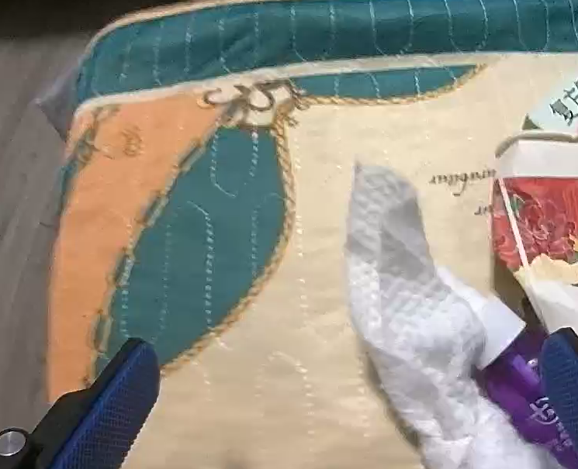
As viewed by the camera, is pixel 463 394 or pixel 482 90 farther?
pixel 482 90

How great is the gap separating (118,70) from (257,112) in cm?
8.9

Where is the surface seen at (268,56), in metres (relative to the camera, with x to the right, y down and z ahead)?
(-0.011, -0.087, 0.223)

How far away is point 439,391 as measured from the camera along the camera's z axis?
0.136 m

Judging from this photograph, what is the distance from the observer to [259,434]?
0.163 metres

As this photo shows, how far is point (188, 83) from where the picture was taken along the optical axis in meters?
0.228

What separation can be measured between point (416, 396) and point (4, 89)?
0.705 meters

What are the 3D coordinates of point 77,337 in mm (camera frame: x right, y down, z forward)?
(-91, 44, 188)

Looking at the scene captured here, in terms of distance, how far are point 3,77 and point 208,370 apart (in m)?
0.662

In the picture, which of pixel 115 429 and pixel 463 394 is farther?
pixel 463 394

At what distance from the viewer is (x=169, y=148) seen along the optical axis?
0.216 m

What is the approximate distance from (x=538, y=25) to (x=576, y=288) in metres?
0.151

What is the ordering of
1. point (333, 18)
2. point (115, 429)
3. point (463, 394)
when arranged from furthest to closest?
point (333, 18) → point (463, 394) → point (115, 429)

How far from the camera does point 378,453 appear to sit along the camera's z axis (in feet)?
0.506

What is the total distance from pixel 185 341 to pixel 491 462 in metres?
0.118

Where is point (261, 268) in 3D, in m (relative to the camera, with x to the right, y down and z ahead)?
(-0.011, 0.013, 0.188)

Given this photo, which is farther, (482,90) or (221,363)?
(482,90)

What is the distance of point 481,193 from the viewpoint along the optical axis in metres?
0.186

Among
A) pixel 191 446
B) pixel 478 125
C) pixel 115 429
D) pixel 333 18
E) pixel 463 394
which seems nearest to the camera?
pixel 115 429

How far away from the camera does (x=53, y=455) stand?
0.230ft

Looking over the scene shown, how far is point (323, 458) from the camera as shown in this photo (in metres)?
0.156

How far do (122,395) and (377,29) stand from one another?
7.73 inches

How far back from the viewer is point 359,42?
0.216 m
